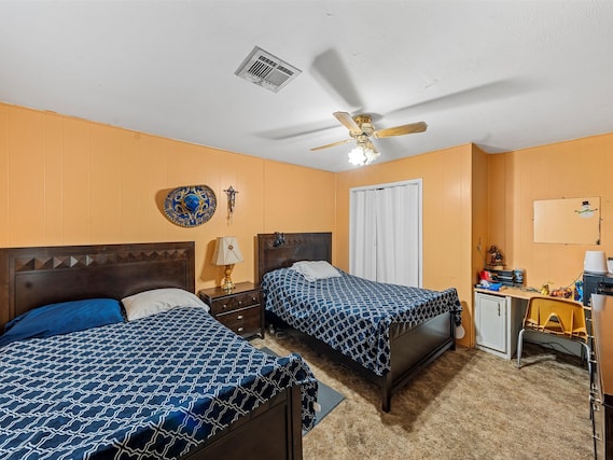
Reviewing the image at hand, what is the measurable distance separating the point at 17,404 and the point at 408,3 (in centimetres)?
248

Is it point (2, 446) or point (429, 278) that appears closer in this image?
point (2, 446)

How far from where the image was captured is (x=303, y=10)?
1149 mm

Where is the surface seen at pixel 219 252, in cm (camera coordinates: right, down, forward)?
(-105, 27, 307)

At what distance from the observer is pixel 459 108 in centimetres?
212

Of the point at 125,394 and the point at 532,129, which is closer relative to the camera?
the point at 125,394

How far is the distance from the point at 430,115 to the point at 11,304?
3.77 meters

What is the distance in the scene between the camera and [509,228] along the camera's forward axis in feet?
11.0

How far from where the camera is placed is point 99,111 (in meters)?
2.16

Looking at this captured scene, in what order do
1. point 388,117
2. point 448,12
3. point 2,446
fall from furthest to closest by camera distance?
point 388,117
point 448,12
point 2,446

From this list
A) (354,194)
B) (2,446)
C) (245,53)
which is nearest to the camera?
(2,446)

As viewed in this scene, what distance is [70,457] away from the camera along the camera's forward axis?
0.84m

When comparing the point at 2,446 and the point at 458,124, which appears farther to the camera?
the point at 458,124

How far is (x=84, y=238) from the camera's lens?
7.73 feet

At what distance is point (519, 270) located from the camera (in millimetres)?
3232

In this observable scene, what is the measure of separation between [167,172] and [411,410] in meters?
3.24

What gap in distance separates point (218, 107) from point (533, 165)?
366cm

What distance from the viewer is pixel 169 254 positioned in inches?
110

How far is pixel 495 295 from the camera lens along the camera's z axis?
294 centimetres

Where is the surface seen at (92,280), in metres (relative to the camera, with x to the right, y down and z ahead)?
(-1.96, 0.46, 2.34)

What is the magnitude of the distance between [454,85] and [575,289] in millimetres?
2729

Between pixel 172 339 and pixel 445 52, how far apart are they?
2.46m

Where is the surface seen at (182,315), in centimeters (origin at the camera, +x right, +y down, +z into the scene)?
(-108, 74, 223)
